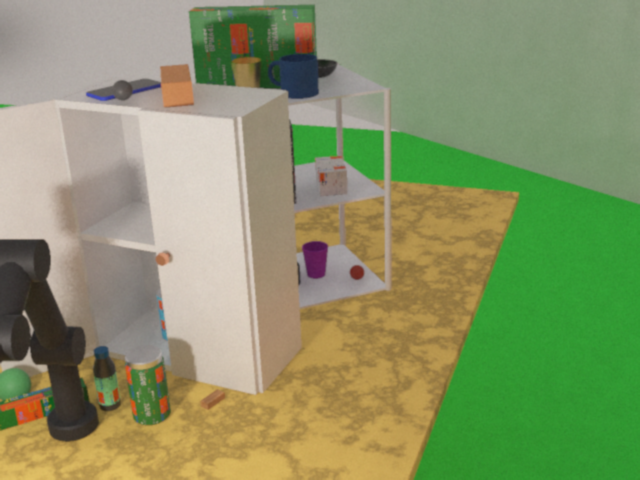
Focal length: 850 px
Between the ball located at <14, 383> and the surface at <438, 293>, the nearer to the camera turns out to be the ball located at <14, 383>.
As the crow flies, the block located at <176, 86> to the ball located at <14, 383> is 2.3 feet.
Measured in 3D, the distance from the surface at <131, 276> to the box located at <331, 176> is 1.8 feet.
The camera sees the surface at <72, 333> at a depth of 5.2 feet.
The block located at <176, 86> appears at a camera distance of 5.3 feet.
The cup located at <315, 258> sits 7.2 feet from the camera.
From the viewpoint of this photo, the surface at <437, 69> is 19.0 feet away.
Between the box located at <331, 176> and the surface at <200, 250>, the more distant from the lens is the box located at <331, 176>.
